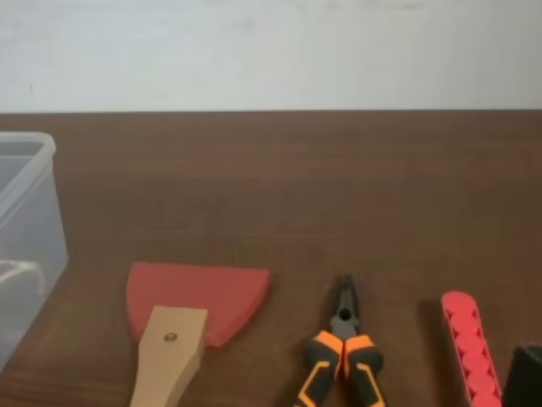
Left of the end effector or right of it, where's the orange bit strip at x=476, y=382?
right

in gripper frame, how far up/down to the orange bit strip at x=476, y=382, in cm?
down by 13.3 cm

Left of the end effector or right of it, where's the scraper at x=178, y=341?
left

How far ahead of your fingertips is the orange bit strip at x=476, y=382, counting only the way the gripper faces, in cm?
12.8 cm

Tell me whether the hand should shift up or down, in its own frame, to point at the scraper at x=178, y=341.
down

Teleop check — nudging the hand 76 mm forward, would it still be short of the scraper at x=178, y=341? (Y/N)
Y

